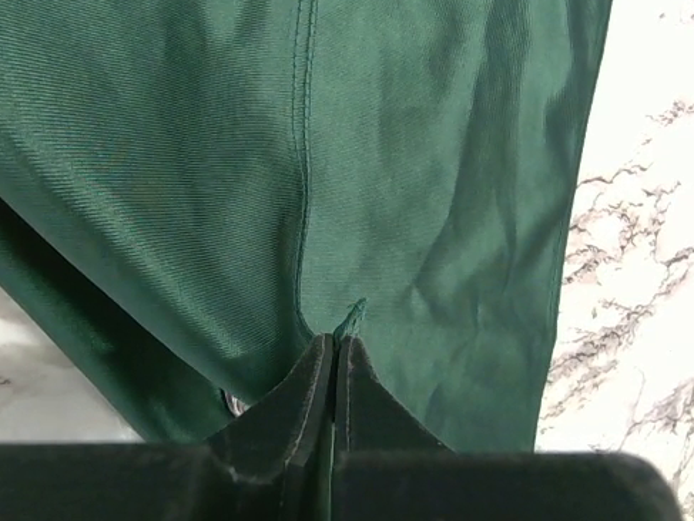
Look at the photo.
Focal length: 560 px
What's the distance from my viewpoint to the spot at x=543, y=24 in mm? Leave out the unit.
Answer:
241
Tell me how much more distant the spot at x=671, y=343 is than the spot at x=27, y=372. (in mm) Leave out the unit.
Answer:
228
How far does the spot at x=128, y=319 lie from the point of view of this shot in mm? Leave out the unit.
Answer:
148
Distance of the spot at x=515, y=83 from the lens in mm? Leave out the unit.
Answer:
235
What is the depth value of the spot at x=553, y=63 in mm? Leave out the unit.
Answer:
248
